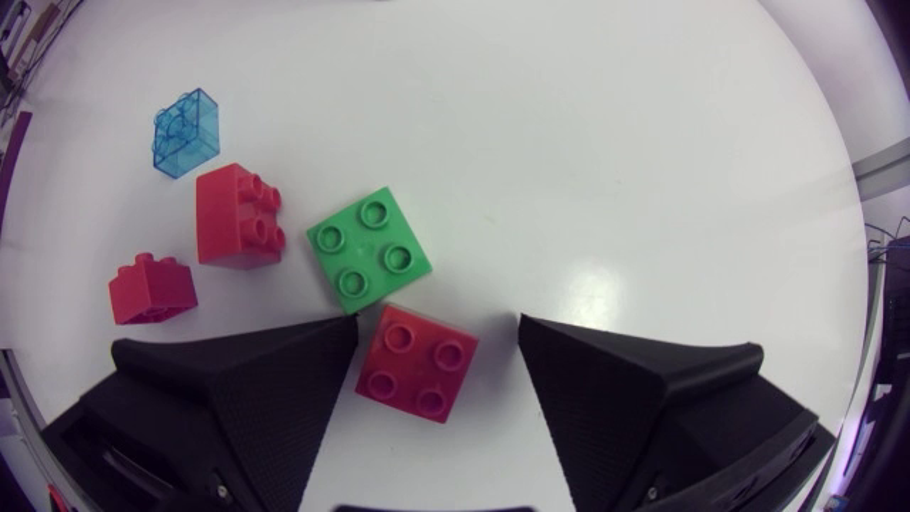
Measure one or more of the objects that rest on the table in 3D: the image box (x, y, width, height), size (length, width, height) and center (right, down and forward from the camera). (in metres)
red toy brick: [196, 164, 90, 105]; [0.033, 0.026, 0.032]; [-0.075, -0.011, 0.100] m

